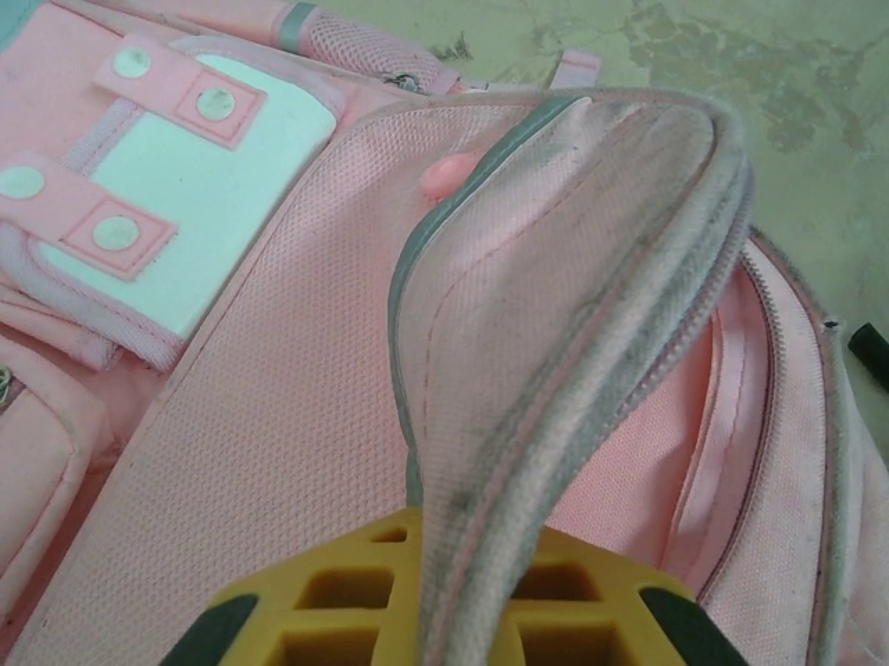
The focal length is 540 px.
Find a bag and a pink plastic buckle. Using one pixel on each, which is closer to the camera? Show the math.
Bag: pixel (295, 264), depth ≈ 17.5 cm
Pink plastic buckle: pixel (209, 103), depth ≈ 19.8 cm
Comparison: 17.5 < 19.8
Answer: bag
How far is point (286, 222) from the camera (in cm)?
18.0
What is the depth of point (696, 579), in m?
0.135
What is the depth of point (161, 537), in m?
0.139
